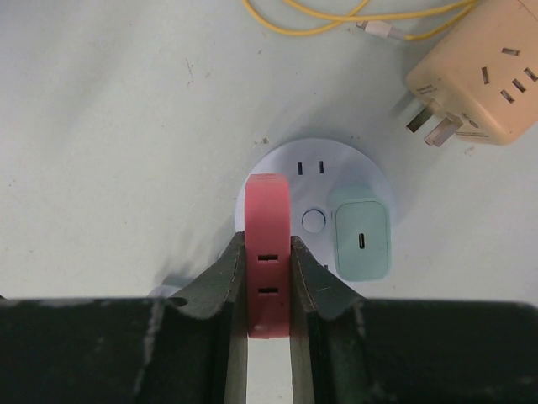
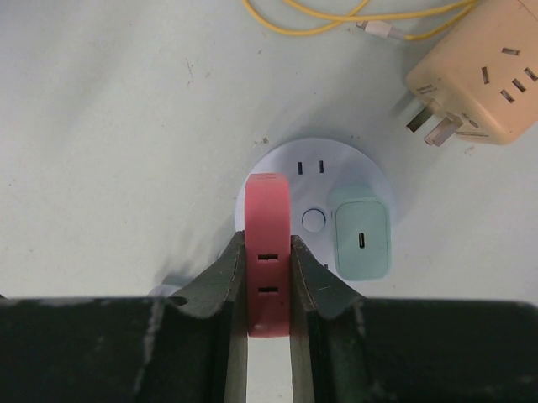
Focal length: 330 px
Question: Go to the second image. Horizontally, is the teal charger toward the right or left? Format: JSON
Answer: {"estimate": "right"}

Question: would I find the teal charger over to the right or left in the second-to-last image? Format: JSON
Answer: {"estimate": "right"}

